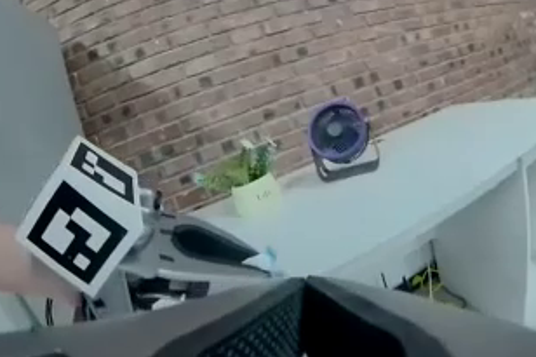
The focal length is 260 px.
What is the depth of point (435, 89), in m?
1.087
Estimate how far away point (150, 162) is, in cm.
80.4
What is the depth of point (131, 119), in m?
0.776
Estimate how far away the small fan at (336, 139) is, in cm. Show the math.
Real span ≈ 15.2 cm
Edges: (310, 147), (370, 130)
Span in the image = √((370 − 310)² + (147 − 130)²) = 62 px
Distance = focal length × real span / span in the image = 260 × 15.2 / 62 = 63.7 cm
